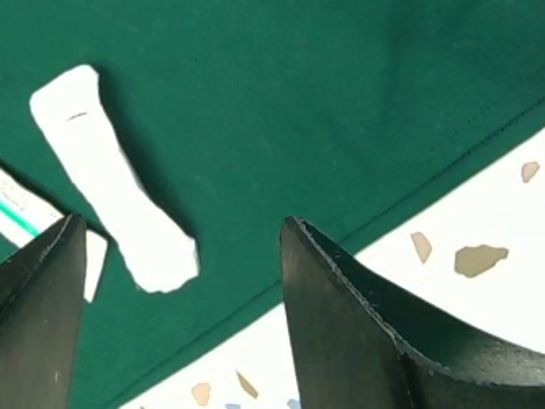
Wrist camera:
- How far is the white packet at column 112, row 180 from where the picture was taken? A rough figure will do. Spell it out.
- twenty-nine centimetres
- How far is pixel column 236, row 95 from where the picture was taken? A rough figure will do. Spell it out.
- twenty-five centimetres
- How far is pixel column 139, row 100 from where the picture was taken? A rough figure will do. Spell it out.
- twenty-seven centimetres
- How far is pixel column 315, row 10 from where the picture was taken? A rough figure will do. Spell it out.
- twenty-two centimetres
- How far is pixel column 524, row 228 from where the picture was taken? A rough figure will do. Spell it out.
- twenty-three centimetres
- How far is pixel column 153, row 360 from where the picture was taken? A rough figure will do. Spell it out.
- thirty-four centimetres
